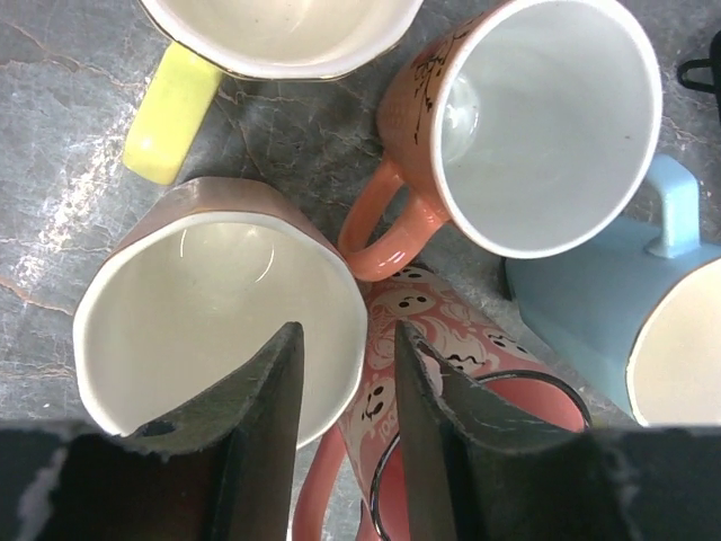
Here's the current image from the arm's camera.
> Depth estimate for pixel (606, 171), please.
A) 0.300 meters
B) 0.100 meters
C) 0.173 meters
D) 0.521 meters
C) 0.173 meters
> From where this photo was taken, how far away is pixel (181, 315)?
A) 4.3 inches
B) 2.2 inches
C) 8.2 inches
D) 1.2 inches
C) 8.2 inches
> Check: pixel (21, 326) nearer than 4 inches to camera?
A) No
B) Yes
A) No
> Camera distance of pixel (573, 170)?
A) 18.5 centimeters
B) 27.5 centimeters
A) 18.5 centimeters
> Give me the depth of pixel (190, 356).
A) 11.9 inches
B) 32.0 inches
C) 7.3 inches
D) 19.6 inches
C) 7.3 inches
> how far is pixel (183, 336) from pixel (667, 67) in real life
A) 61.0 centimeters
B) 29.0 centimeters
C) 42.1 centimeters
B) 29.0 centimeters
